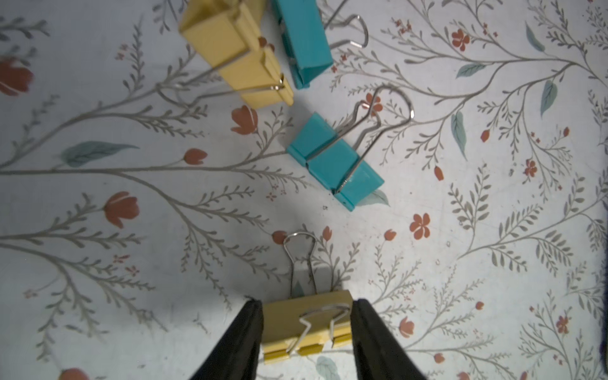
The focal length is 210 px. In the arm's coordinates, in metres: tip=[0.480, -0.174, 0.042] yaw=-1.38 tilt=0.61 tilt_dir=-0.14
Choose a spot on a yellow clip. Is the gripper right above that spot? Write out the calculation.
Yellow clip: at (306, 328)
Where the gripper would land: (296, 297)
Offset right in the image ~ 0.003 m
Offset up in the image ~ -0.011 m
Image right, in the arm's axes = (cos(yaw), sin(yaw)) = (cos(-1.38), sin(-1.38)) = (0.190, -0.982)
Image up, in the arm's axes = (-sin(yaw), cos(yaw)) = (0.982, 0.190)
Move = offset right * image right + offset up * image up = 0.003 * (0.190, -0.982) + (-0.011) * (0.982, 0.190) = (-0.010, -0.005) m
New position = tip + move = (0.480, -0.174) + (-0.010, -0.005) = (0.470, -0.179) m
Distance to move = sqrt((-0.010)**2 + (-0.005)**2) = 0.011 m
Lined up (within 0.02 m)? 0.011 < 0.02, so yes
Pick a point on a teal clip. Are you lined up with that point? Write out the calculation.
Teal clip: at (332, 161)
Where the gripper would land: (296, 297)
Offset right in the image ~ 0.018 m
Offset up in the image ~ 0.067 m
Image right, in the arm's axes = (cos(yaw), sin(yaw)) = (cos(-1.38), sin(-1.38)) = (0.190, -0.982)
Image up, in the arm's axes = (-sin(yaw), cos(yaw)) = (0.982, 0.190)
Move = offset right * image right + offset up * image up = 0.018 * (0.190, -0.982) + 0.067 * (0.982, 0.190) = (0.069, -0.005) m
New position = tip + move = (0.480, -0.174) + (0.069, -0.005) = (0.549, -0.179) m
Distance to move = sqrt(0.069**2 + (-0.005)**2) = 0.069 m
Lined up (within 0.02 m)? 0.069 >= 0.02, so no
